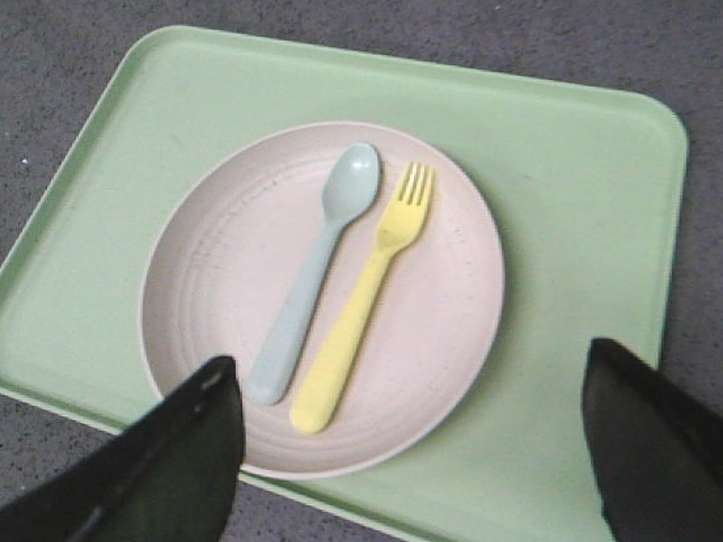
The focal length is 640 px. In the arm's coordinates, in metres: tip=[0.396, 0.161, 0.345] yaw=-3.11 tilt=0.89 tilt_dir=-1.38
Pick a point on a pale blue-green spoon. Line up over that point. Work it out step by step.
Pale blue-green spoon: pixel (350, 189)
Going straight down, the gripper lands at: (512, 512)
Error right in the picture ≈ -0.079 m
Error up in the picture ≈ 0.179 m
Picture right, in the arm's axes = (cos(yaw), sin(yaw)) = (cos(-3.11), sin(-3.11)) = (-1.000, -0.032)
Picture up, in the arm's axes = (-sin(yaw), cos(yaw)) = (0.032, -1.000)
Move = error right × picture right + error up × picture up = -0.079 × (-1.000, -0.032) + 0.179 × (0.032, -1.000) = (0.085, -0.176) m
Target = tip + move = (0.396, 0.161) + (0.085, -0.176) = (0.481, -0.015) m
Distance to move = √(0.085² + (-0.176)²) = 0.195 m
Already lined up (within 0.02 m)? 0.195 ≥ 0.02, so no
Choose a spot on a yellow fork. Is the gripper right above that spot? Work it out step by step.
Yellow fork: pixel (402, 220)
Going straight down, the gripper lands at: (512, 512)
Error right in the picture ≈ -0.048 m
Error up in the picture ≈ 0.156 m
Picture right, in the arm's axes = (cos(yaw), sin(yaw)) = (cos(-3.11), sin(-3.11)) = (-1.000, -0.032)
Picture up, in the arm's axes = (-sin(yaw), cos(yaw)) = (0.032, -1.000)
Move = error right × picture right + error up × picture up = -0.048 × (-1.000, -0.032) + 0.156 × (0.032, -1.000) = (0.053, -0.154) m
Target = tip + move = (0.396, 0.161) + (0.053, -0.154) = (0.449, 0.007) m
Distance to move = √(0.053² + (-0.154)²) = 0.163 m
Lined up (within 0.02 m)? 0.163 ≥ 0.02, so no
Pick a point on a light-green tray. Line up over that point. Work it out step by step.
Light-green tray: pixel (576, 165)
Going straight down, the gripper lands at: (512, 512)
Error right in the picture ≈ 0.055 m
Error up in the picture ≈ 0.185 m
Picture right, in the arm's axes = (cos(yaw), sin(yaw)) = (cos(-3.11), sin(-3.11)) = (-1.000, -0.032)
Picture up, in the arm's axes = (-sin(yaw), cos(yaw)) = (0.032, -1.000)
Move = error right × picture right + error up × picture up = 0.055 × (-1.000, -0.032) + 0.185 × (0.032, -1.000) = (-0.049, -0.187) m
Target = tip + move = (0.396, 0.161) + (-0.049, -0.187) = (0.347, -0.026) m
Distance to move = √((-0.049)² + (-0.187)²) = 0.193 m
Already lined up (within 0.02 m)? 0.193 ≥ 0.02, so no
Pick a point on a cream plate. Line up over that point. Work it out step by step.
Cream plate: pixel (233, 246)
Going straight down, the gripper lands at: (512, 512)
Error right in the picture ≈ -0.152 m
Error up in the picture ≈ 0.150 m
Picture right, in the arm's axes = (cos(yaw), sin(yaw)) = (cos(-3.11), sin(-3.11)) = (-1.000, -0.032)
Picture up, in the arm's axes = (-sin(yaw), cos(yaw)) = (0.032, -1.000)
Move = error right × picture right + error up × picture up = -0.152 × (-1.000, -0.032) + 0.150 × (0.032, -1.000) = (0.157, -0.145) m
Target = tip + move = (0.396, 0.161) + (0.157, -0.145) = (0.553, 0.016) m
Distance to move = √(0.157² + (-0.145)²) = 0.214 m
Already lined up (within 0.02 m)? 0.214 ≥ 0.02, so no
